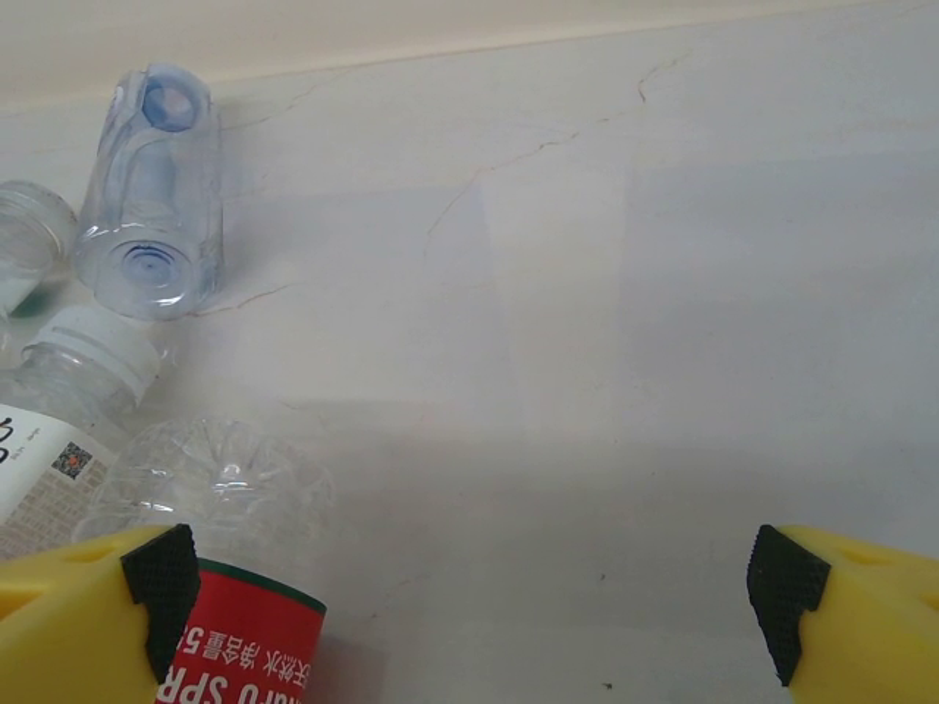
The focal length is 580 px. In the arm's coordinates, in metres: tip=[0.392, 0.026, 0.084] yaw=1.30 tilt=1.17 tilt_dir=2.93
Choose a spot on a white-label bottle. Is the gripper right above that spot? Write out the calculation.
White-label bottle: at (44, 455)
Spot straight below the gripper: (515, 659)
Offset right in the image ≈ -0.127 m
Offset up in the image ≈ 0.046 m
Image right, in the arm's axes = (cos(yaw), sin(yaw)) = (cos(1.30), sin(1.30)) = (0.267, 0.964)
Image up, in the arm's axes = (-sin(yaw), cos(yaw)) = (-0.964, 0.267)
Move = offset right × image right + offset up × image up = -0.127 × (0.267, 0.964) + 0.046 × (-0.964, 0.267) = (-0.078, -0.110) m
New position = tip + move = (0.392, 0.026) + (-0.078, -0.110) = (0.314, -0.084) m
Length of the move = √((-0.078)² + (-0.110)²) = 0.135 m
Lined up (within 0.02 m)? 0.135 ≥ 0.02, so no
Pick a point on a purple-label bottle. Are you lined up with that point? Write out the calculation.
Purple-label bottle: at (154, 191)
Spot straight below the gripper: (515, 659)
Offset right in the image ≈ -0.140 m
Offset up in the image ≈ 0.172 m
Image right, in the arm's axes = (cos(yaw), sin(yaw)) = (cos(1.30), sin(1.30)) = (0.267, 0.964)
Image up, in the arm's axes = (-sin(yaw), cos(yaw)) = (-0.964, 0.267)
Move = offset right × image right + offset up × image up = -0.140 × (0.267, 0.964) + 0.172 × (-0.964, 0.267) = (-0.203, -0.089) m
New position = tip + move = (0.392, 0.026) + (-0.203, -0.089) = (0.189, -0.063) m
Length of the move = √((-0.203)² + (-0.089)²) = 0.222 m
Lined up (within 0.02 m)? 0.222 ≥ 0.02, so no
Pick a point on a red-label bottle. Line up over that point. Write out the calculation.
Red-label bottle: at (241, 638)
Spot straight below the gripper: (515, 659)
Offset right in the image ≈ -0.053 m
Offset up in the image ≈ -0.004 m
Image right, in the arm's axes = (cos(yaw), sin(yaw)) = (cos(1.30), sin(1.30)) = (0.267, 0.964)
Image up, in the arm's axes = (-sin(yaw), cos(yaw)) = (-0.964, 0.267)
Move = offset right × image right + offset up × image up = -0.053 × (0.267, 0.964) + (-0.004) × (-0.964, 0.267) = (-0.010, -0.052) m
New position = tip + move = (0.392, 0.026) + (-0.010, -0.052) = (0.382, -0.026) m
Length of the move = √((-0.010)² + (-0.052)²) = 0.053 m
Lined up before the move (within 0.02 m)? 0.053 ≥ 0.02, so no
